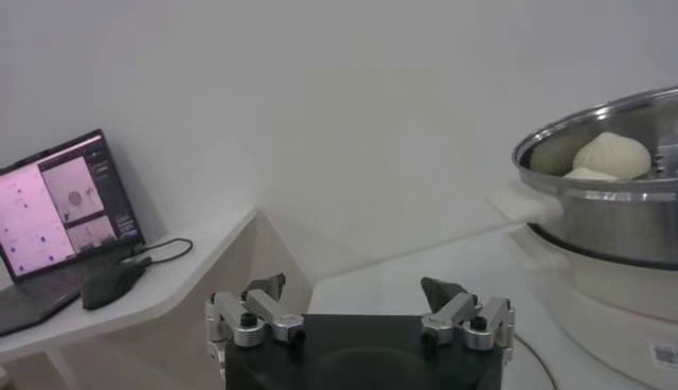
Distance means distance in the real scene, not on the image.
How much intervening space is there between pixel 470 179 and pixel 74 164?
2.661 ft

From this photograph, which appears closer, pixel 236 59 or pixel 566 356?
pixel 566 356

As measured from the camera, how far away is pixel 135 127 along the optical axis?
2.386 ft

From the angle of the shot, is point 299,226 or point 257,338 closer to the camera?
point 257,338

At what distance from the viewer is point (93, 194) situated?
0.727 m

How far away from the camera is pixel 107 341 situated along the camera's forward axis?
854mm

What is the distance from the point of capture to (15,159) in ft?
2.537

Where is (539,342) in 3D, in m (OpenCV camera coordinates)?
(0.241, 0.170, 0.415)

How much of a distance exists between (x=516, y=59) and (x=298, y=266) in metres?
0.583

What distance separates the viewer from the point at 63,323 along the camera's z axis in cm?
46.6

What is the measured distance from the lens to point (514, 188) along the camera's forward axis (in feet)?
1.252

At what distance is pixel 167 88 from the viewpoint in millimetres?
700

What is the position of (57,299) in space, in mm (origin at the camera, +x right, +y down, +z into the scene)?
(-444, 155, 547)

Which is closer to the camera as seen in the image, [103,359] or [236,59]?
[236,59]

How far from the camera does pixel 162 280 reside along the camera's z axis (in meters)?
0.490

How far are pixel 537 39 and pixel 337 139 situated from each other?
395 mm

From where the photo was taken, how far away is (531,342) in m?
0.420

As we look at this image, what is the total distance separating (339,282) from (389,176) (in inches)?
9.40

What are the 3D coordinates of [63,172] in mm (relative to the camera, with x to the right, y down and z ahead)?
(-581, -60, 729)

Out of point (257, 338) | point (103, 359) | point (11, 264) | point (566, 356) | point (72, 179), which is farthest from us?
point (103, 359)

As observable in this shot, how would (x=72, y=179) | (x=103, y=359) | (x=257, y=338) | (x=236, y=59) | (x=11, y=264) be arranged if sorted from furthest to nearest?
(x=103, y=359)
(x=11, y=264)
(x=72, y=179)
(x=236, y=59)
(x=257, y=338)

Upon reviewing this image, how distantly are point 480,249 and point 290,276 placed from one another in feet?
1.293

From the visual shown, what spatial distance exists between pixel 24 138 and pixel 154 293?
60.0 cm
